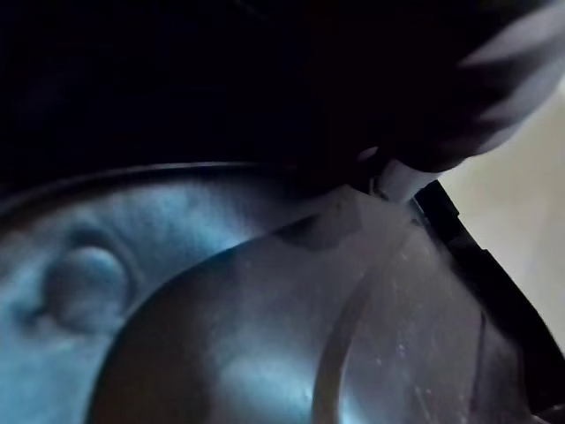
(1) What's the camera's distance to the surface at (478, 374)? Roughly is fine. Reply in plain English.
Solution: The surface at (478, 374) has a depth from the camera of 0.11 metres.
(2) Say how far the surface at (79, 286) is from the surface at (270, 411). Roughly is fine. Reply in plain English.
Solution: Going straight from the surface at (79, 286) to the surface at (270, 411) covers 0.06 metres.
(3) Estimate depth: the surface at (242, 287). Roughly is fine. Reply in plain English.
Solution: Seen from the camera, the surface at (242, 287) lies at a depth of 0.09 metres.
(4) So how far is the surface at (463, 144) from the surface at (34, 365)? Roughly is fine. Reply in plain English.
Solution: The surface at (463, 144) and the surface at (34, 365) are 0.13 metres apart.
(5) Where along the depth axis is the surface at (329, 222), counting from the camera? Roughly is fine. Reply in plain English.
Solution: Relative to the camera, the surface at (329, 222) sits at a depth of 0.11 metres.
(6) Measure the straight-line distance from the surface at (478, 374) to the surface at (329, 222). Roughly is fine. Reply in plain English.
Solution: As the crow flies, the surface at (478, 374) to the surface at (329, 222) is 0.09 metres.
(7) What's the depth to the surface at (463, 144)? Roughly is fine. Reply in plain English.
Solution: Relative to the camera, the surface at (463, 144) sits at a depth of 0.08 metres.
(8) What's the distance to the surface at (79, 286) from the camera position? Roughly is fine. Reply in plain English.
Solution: The surface at (79, 286) sits 0.07 metres from the camera.
